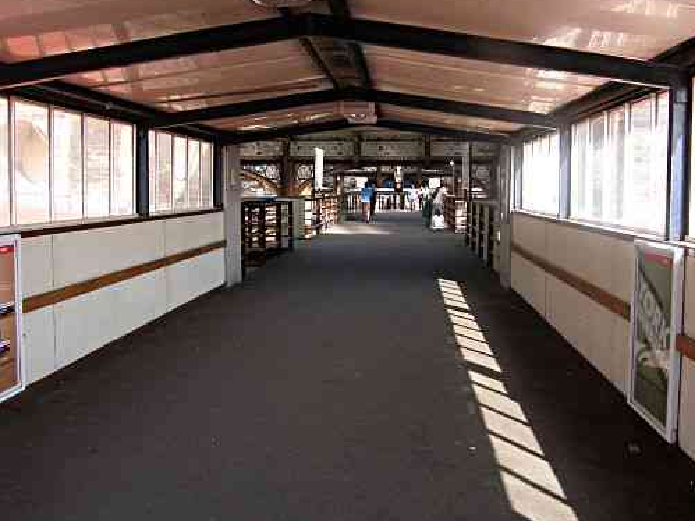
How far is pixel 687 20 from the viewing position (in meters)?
4.03

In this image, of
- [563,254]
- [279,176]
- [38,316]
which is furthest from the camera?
[279,176]

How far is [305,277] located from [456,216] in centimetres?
1295

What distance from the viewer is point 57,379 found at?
6.09 meters

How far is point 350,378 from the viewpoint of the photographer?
240 inches

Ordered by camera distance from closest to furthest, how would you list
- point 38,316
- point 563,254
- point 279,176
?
point 38,316, point 563,254, point 279,176

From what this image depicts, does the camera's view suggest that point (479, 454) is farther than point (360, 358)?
No

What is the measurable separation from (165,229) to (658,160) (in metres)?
5.81

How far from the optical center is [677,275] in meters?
4.31

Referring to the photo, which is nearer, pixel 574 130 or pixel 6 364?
pixel 6 364

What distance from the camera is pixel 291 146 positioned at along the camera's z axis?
2405cm

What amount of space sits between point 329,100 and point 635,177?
13.6 feet

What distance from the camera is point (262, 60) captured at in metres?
6.78

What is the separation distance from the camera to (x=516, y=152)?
12.3m

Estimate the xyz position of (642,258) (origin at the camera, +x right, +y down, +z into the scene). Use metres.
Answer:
(1.99, -0.01, 4.85)

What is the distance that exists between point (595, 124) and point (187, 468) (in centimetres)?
559

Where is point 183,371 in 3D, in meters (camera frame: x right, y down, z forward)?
(-1.43, 0.97, 6.41)

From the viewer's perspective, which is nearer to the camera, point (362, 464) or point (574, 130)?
point (362, 464)

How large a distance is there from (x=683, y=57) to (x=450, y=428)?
9.40ft

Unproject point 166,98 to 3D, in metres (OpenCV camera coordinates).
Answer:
(-2.00, -1.79, 8.08)

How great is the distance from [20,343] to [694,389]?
4.64m

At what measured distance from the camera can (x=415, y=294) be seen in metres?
10.8

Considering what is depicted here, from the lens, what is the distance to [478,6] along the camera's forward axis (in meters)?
4.58
